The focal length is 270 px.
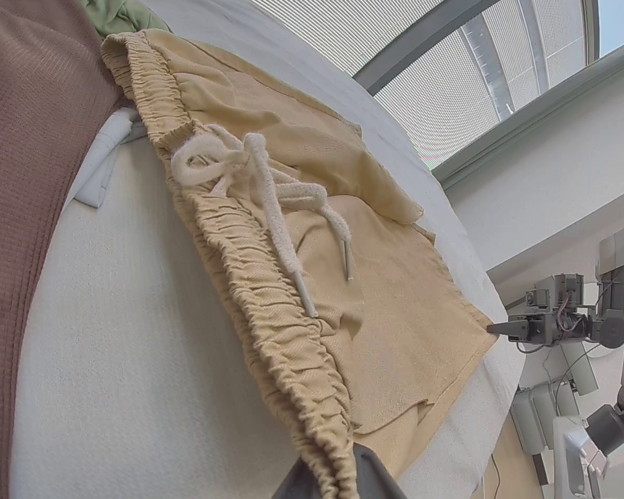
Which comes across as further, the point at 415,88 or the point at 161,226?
the point at 415,88

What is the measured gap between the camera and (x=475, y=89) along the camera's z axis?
1.47 meters

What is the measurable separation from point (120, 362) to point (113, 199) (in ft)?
0.29

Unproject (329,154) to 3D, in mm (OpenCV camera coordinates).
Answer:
(14, -81, 232)

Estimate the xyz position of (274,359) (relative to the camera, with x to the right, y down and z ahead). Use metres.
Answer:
(-0.011, 0.032, 0.075)

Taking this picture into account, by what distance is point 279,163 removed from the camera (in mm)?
190

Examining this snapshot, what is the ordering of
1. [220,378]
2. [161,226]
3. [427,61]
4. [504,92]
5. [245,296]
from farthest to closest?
1. [504,92]
2. [427,61]
3. [161,226]
4. [220,378]
5. [245,296]

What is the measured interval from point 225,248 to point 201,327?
0.178 ft

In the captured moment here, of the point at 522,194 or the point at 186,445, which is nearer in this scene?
the point at 186,445

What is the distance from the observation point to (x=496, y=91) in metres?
1.48

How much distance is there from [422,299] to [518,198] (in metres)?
2.00

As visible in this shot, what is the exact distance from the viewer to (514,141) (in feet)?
5.54

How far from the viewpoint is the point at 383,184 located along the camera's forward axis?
0.31m

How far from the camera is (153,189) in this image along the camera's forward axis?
6.22 inches

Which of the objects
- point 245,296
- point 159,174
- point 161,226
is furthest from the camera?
point 159,174

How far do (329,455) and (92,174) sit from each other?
17.0 cm

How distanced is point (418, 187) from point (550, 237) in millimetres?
1576

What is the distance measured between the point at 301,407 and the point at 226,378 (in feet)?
0.22

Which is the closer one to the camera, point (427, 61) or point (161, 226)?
point (161, 226)

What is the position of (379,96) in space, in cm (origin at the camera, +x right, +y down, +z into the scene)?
(36.5, -88.4, 146.9)

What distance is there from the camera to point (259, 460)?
0.10 m

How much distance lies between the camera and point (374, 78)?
135.4 centimetres

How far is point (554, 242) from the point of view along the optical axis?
1641 millimetres
